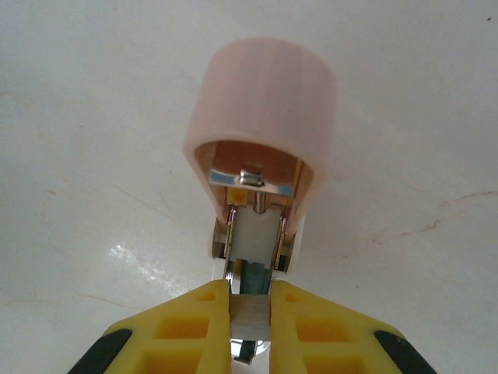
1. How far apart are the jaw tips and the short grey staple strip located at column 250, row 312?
It's 0.011m.
